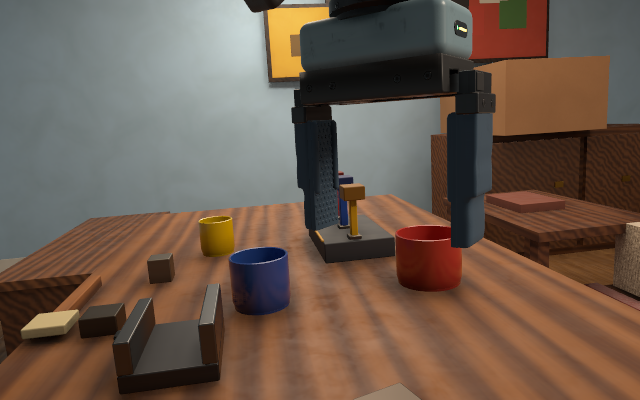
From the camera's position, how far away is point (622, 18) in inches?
155.76

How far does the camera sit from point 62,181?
3439 millimetres

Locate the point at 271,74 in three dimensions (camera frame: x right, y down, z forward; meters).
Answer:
(-0.369, -0.954, 3.512)

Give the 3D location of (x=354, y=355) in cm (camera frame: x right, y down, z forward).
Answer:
(3.4, 15.5, 46.1)

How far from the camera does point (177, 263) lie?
0.814 metres

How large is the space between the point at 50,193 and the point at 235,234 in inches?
119.88

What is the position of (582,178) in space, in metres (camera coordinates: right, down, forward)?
(1.778, -0.146, 3.127)

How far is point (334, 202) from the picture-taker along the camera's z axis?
1.086ft

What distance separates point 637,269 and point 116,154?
3.285 m

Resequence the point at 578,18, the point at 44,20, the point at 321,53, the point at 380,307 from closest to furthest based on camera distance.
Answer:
the point at 321,53 < the point at 380,307 < the point at 44,20 < the point at 578,18

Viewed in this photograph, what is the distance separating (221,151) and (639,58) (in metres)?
3.693

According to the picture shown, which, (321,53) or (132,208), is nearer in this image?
(321,53)

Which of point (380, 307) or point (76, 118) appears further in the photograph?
point (76, 118)

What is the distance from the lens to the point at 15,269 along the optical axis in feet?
6.517

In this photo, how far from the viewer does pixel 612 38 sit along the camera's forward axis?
3.971 meters

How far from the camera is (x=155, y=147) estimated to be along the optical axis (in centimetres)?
350.7

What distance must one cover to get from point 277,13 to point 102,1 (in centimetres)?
124.3

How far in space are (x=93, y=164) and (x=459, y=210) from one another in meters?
3.670

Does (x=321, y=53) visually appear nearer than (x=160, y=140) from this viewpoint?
Yes

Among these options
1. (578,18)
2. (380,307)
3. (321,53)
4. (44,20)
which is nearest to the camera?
(321,53)

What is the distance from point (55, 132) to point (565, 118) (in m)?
3.501

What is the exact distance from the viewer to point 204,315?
0.437 meters

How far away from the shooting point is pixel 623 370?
40.7 cm
